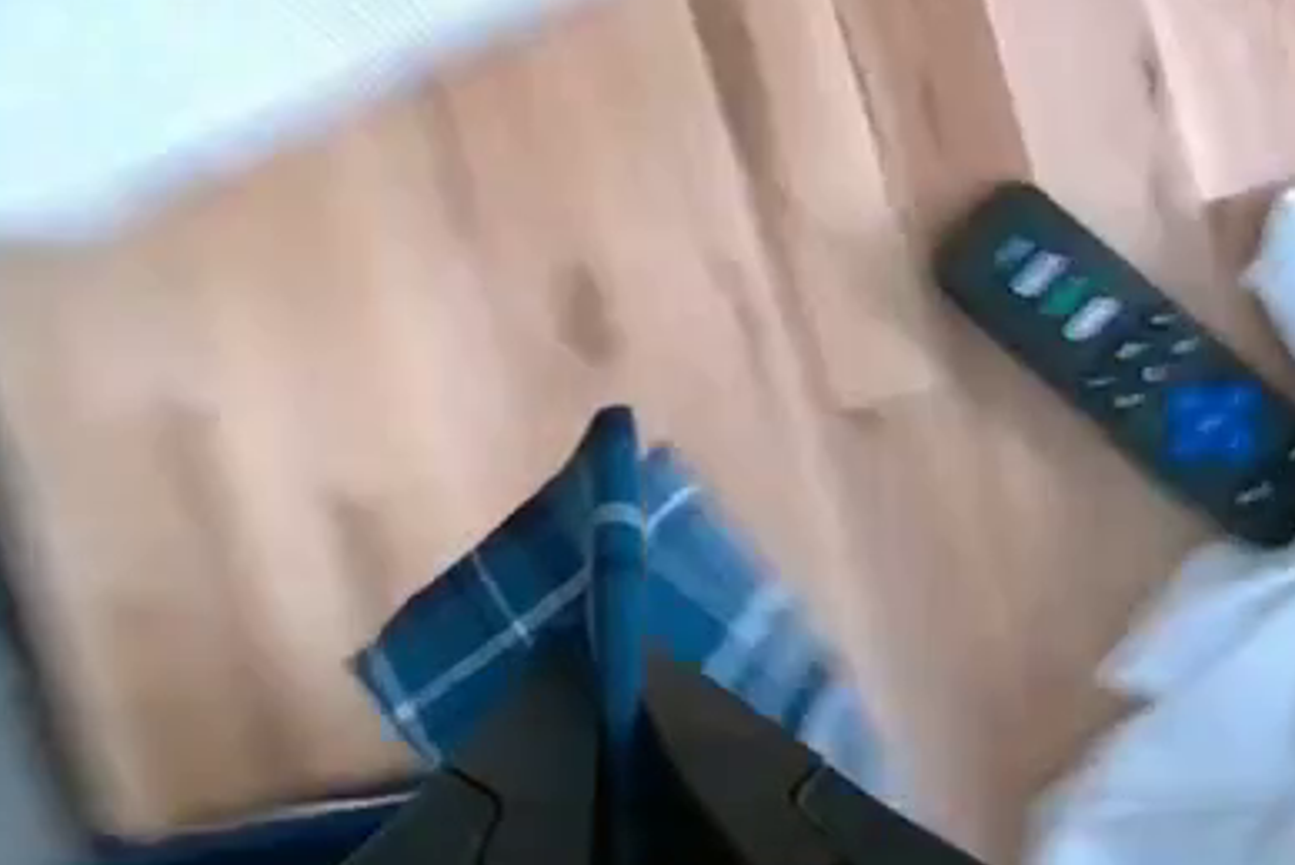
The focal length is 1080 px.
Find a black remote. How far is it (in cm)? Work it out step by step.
Location: (1239, 452)
Edges: (1098, 420), (1183, 313)
Size in the image = √((1183 − 1098)² + (420 − 313)²) = 137 px
Physical size ≈ 3.9 cm
Depth = focal length × physical size / size in the image = 1080 × 3.9 / 137 = 30.7 cm
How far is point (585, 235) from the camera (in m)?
0.368
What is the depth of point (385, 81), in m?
0.377
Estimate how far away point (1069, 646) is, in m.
0.350
